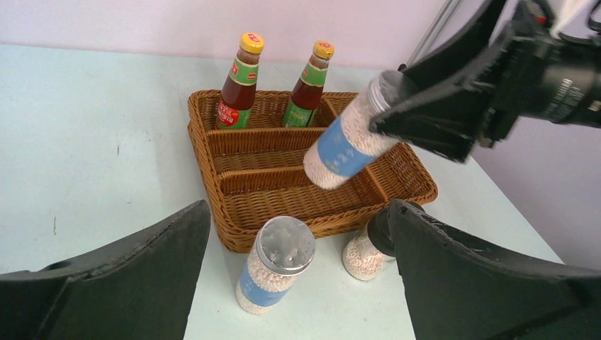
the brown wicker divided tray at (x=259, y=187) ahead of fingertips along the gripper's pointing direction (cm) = 20.4
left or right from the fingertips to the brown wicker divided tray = left
